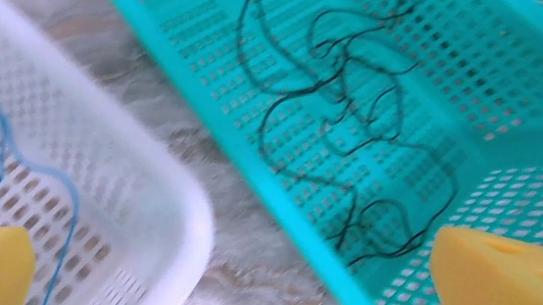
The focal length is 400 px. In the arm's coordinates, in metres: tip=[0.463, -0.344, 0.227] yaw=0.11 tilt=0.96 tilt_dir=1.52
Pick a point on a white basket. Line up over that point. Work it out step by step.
White basket: pixel (129, 210)
Where the gripper would land: (185, 280)
Error right in the picture ≈ -0.029 m
Error up in the picture ≈ 0.040 m
Picture right, in the arm's axes = (cos(yaw), sin(yaw)) = (cos(0.11), sin(0.11)) = (0.994, 0.110)
Picture up, in the arm's axes = (-sin(yaw), cos(yaw)) = (-0.110, 0.994)
Move = error right × picture right + error up × picture up = -0.029 × (0.994, 0.110) + 0.040 × (-0.110, 0.994) = (-0.033, 0.037) m
New position = tip + move = (0.463, -0.344) + (-0.033, 0.037) = (0.430, -0.307) m
Distance to move = √((-0.033)² + 0.037²) = 0.050 m
Already lined up (within 0.02 m)? 0.050 ≥ 0.02, so no
